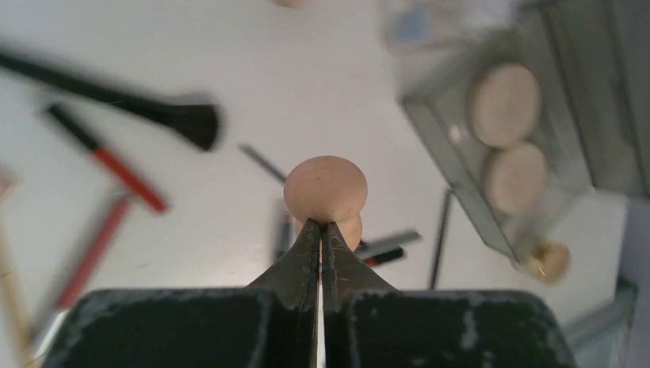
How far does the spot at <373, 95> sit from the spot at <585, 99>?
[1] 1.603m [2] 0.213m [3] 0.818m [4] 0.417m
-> 2
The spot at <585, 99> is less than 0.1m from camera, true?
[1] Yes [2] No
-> 2
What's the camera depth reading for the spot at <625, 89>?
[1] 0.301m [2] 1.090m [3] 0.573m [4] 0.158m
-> 1
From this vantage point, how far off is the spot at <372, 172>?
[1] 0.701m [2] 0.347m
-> 2
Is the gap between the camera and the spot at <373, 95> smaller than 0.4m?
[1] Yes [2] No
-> 1
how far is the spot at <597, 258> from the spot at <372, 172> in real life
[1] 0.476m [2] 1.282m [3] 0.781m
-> 1
